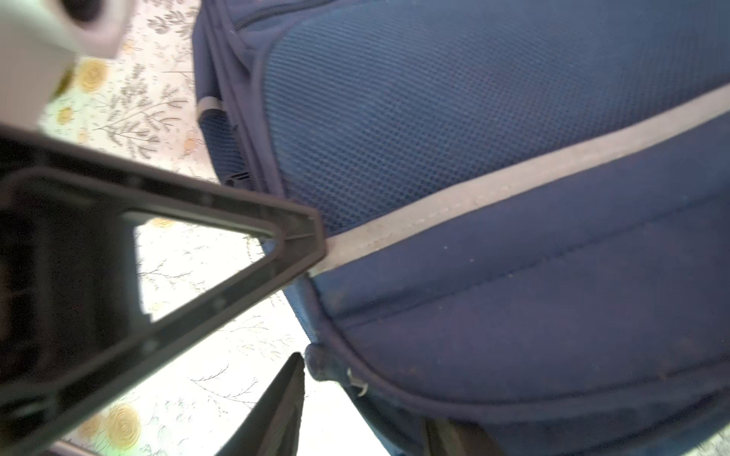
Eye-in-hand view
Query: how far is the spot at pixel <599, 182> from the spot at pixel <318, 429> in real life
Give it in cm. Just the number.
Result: 25.5
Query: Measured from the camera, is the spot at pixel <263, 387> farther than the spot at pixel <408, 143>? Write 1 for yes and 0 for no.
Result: 1
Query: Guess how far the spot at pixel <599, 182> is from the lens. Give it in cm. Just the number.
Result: 7.4
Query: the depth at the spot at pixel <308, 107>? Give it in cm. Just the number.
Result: 9.3
